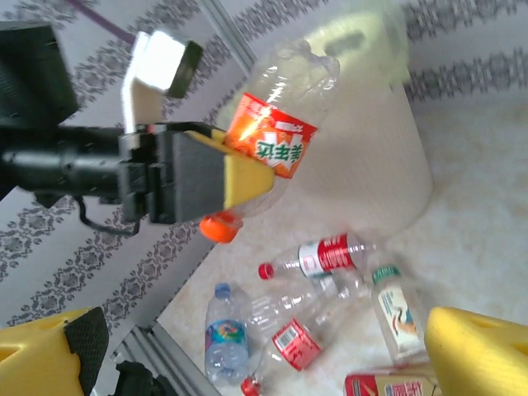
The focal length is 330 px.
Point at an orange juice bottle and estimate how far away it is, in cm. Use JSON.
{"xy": [285, 103], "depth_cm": 21.0}
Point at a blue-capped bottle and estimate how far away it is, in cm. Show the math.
Pixel: (226, 340)
Edge pixels: (205, 334), (245, 334)
Apparent size = 245 - 205 = 40 px
True size ≈ 6.6 cm
Distance = focal length × true size / apparent size = 330 × 6.6 / 40 = 54.5 cm
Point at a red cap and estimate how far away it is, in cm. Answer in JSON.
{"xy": [266, 271], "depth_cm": 61.2}
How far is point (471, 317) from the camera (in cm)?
8.3
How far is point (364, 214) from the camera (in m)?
0.519
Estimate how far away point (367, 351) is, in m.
0.444
